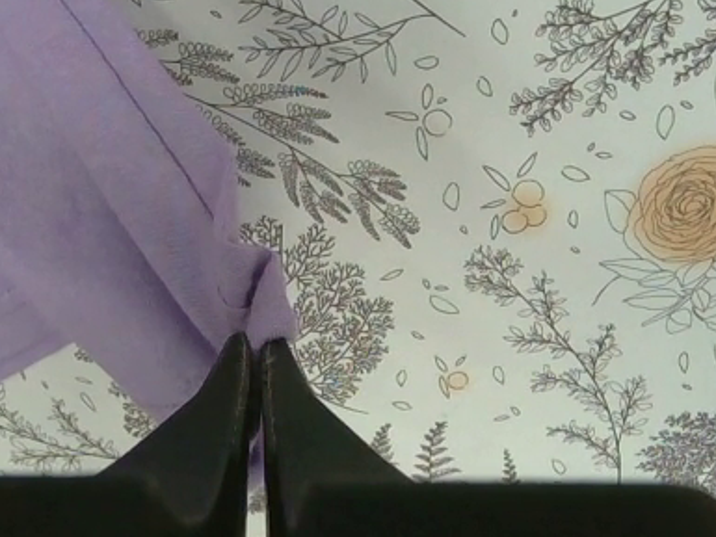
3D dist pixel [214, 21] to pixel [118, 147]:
1.8 inches.
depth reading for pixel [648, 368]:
10.4 inches.
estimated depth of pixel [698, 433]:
11.1 inches.
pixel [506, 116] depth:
8.4 inches.
